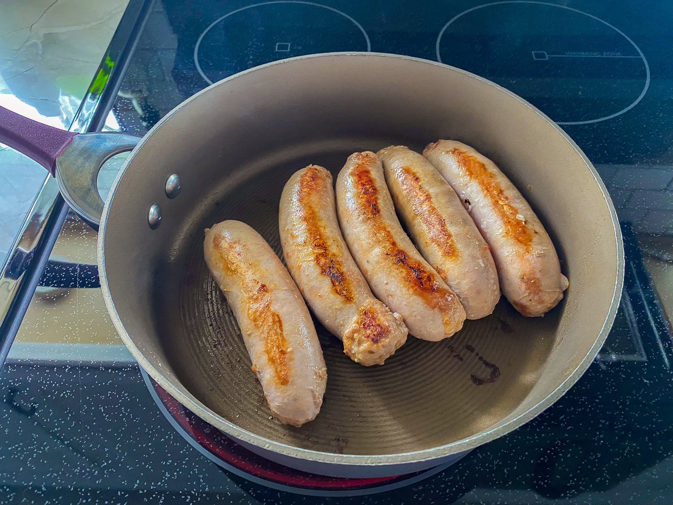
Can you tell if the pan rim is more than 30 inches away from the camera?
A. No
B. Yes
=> A
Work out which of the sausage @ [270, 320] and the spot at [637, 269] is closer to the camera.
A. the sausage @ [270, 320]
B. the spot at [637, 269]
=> A
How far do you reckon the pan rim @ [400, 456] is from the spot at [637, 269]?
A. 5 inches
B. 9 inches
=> B
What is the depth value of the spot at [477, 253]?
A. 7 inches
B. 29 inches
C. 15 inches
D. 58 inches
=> C
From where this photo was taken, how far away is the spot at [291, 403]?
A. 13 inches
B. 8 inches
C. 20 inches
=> A
